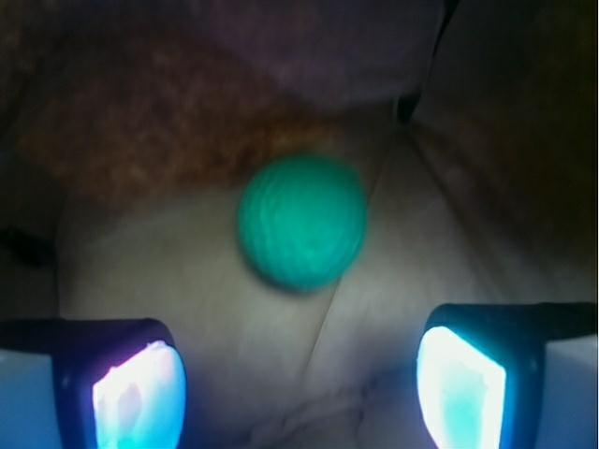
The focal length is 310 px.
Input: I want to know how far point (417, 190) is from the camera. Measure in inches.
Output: 5 in
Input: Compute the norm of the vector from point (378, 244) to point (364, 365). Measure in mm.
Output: 41 mm
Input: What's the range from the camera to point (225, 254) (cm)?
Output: 11 cm
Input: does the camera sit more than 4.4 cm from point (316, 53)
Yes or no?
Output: Yes
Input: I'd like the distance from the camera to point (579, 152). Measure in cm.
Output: 7 cm
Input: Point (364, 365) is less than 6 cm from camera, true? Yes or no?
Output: No
